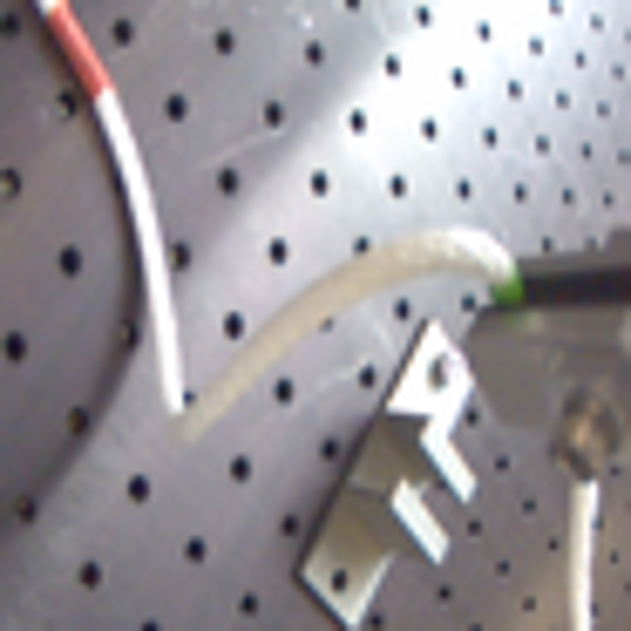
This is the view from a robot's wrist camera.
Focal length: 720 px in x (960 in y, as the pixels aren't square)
The spot at [478, 512] is at a depth of 29.0 cm.
The Euclidean distance from the spot at [159, 383] to the spot at [478, 512] measures 14.6 cm.
Depth comparison of the spot at [451, 186] and the spot at [193, 329]: the farther is the spot at [451, 186].
The range from the camera to the spot at [539, 546] is 31.2 cm.
